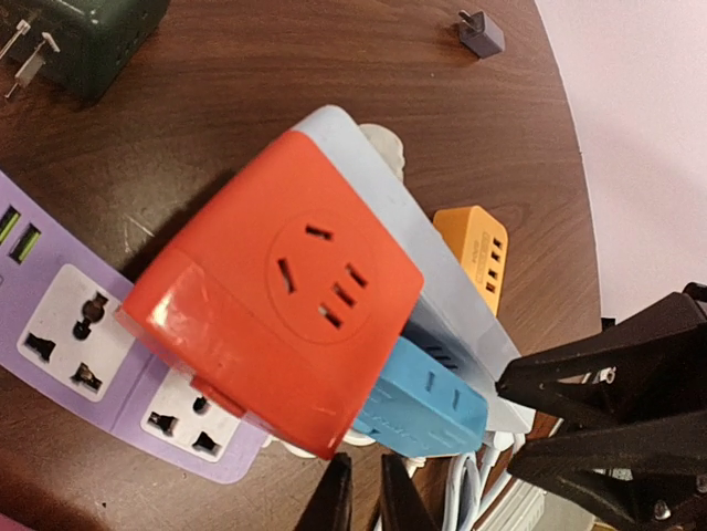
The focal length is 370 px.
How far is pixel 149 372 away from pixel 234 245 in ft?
0.228

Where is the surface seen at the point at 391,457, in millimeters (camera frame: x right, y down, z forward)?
(7, 47, 88)

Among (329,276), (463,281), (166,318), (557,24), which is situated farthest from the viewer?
(557,24)

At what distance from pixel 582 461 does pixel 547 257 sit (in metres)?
0.332

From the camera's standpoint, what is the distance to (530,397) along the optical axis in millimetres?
116

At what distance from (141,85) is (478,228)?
20.3 centimetres

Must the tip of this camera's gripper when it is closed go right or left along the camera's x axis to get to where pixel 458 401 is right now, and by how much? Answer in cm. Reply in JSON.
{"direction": "right", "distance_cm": 3.1}

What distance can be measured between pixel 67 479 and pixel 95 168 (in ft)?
0.423

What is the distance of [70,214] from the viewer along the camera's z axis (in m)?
0.112

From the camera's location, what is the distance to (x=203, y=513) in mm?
142

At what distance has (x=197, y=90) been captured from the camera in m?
0.144

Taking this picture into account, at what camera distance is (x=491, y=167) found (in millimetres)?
296

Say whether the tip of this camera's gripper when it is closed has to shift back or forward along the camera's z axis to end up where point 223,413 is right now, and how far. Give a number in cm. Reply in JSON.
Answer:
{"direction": "forward", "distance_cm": 3.0}

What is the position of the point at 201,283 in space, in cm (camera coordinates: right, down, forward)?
(-3.1, 0.1, 6.6)

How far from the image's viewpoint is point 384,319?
0.095 metres

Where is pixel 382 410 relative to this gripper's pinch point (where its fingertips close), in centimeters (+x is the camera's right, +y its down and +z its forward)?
(0.6, -0.7, 2.8)

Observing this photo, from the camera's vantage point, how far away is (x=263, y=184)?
0.254 feet

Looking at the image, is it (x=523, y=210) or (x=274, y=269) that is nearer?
(x=274, y=269)

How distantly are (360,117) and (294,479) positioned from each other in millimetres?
206

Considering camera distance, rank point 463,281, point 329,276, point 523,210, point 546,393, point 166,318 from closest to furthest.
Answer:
point 166,318, point 329,276, point 546,393, point 463,281, point 523,210

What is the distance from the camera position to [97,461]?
0.115m

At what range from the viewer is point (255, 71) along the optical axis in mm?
163

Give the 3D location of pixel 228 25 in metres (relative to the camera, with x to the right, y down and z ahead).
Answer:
(-0.068, -0.127, 0.151)

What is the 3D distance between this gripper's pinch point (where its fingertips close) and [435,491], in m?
0.201

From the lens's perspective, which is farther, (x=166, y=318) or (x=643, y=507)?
(x=643, y=507)

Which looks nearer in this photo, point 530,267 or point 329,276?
point 329,276
